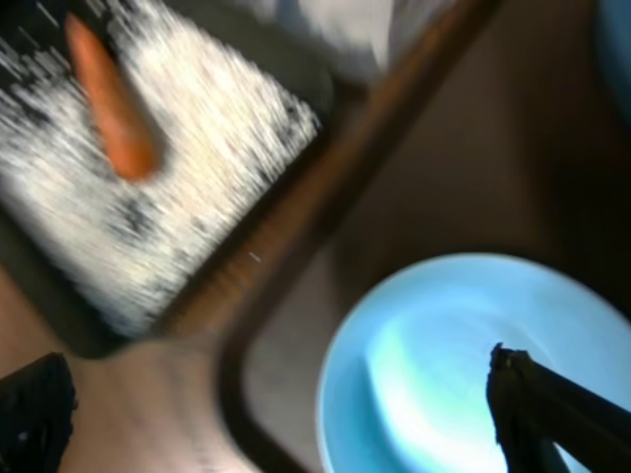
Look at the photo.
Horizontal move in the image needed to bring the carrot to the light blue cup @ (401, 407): right.
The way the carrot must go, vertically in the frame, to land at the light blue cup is down.
